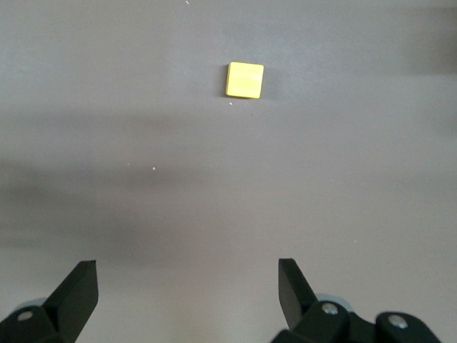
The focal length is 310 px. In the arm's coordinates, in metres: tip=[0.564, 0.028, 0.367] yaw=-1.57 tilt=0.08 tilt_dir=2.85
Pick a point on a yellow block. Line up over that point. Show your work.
Yellow block: at (244, 76)
Spot straight below the gripper: (205, 145)
Error right in the image ≈ 0.061 m
Error up in the image ≈ 0.113 m
Image right, in the arm's axes = (cos(yaw), sin(yaw)) = (cos(-1.57), sin(-1.57)) = (0.001, -1.000)
Image up, in the arm's axes = (-sin(yaw), cos(yaw)) = (1.000, 0.001)
Move = error right × image right + error up × image up = 0.061 × (0.001, -1.000) + 0.113 × (1.000, 0.001) = (0.113, -0.061) m
New position = tip + move = (0.564, 0.028) + (0.113, -0.061) = (0.677, -0.033) m
Length of the move = √(0.113² + (-0.061)²) = 0.128 m
Lined up already (within 0.02 m)? 0.128 ≥ 0.02, so no
